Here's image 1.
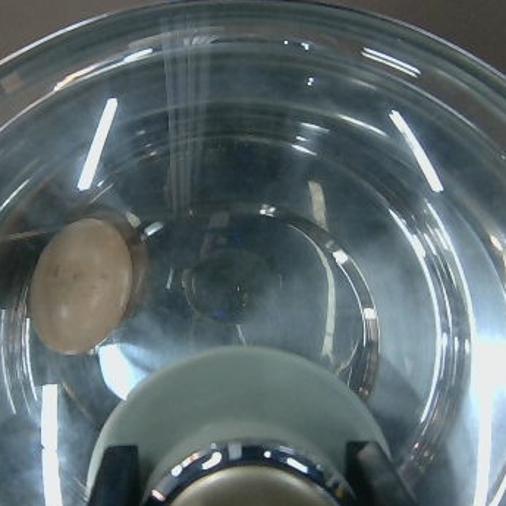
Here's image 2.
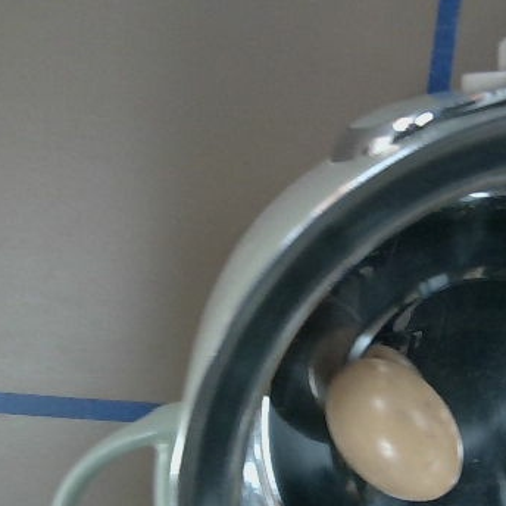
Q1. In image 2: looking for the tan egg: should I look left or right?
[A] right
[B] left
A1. [A] right

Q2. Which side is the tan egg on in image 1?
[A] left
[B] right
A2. [A] left

